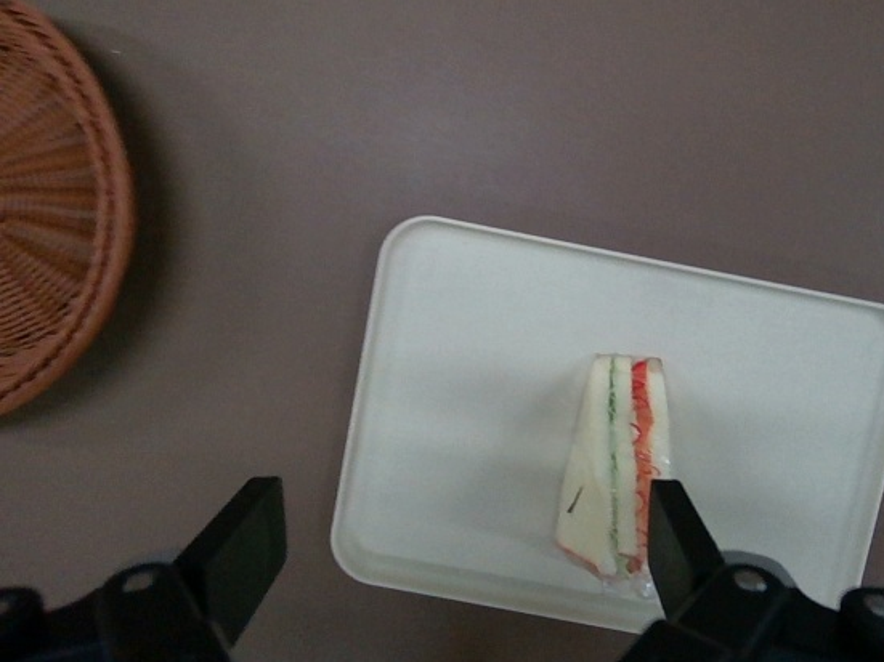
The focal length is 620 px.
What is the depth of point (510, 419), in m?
0.44
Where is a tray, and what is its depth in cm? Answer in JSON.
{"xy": [482, 361], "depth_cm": 43.8}
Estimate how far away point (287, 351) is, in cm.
43.9
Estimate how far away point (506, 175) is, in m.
0.43
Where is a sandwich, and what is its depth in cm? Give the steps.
Pixel: (613, 457)
Endpoints: (594, 573), (644, 359)
Size in pixels = √((644 − 594)² + (573 − 359)²) = 220 px
Real size ≈ 14.5 cm
Depth = focal length × real size / size in pixels = 620 × 14.5 / 220 = 40.9 cm
